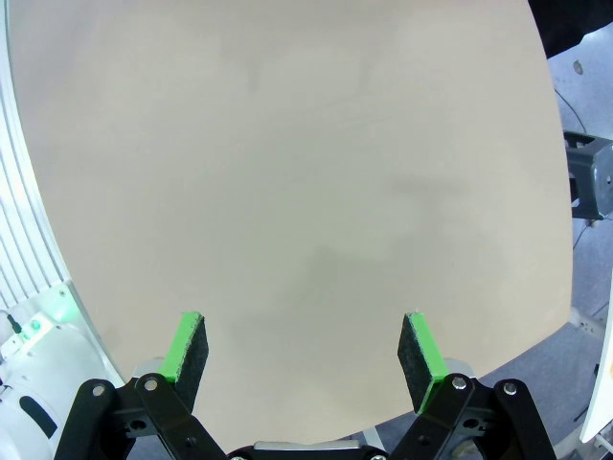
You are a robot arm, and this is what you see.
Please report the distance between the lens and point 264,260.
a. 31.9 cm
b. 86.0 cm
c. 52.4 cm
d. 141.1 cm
a. 31.9 cm
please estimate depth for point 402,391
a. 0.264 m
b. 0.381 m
b. 0.381 m
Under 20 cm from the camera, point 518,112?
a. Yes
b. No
b. No
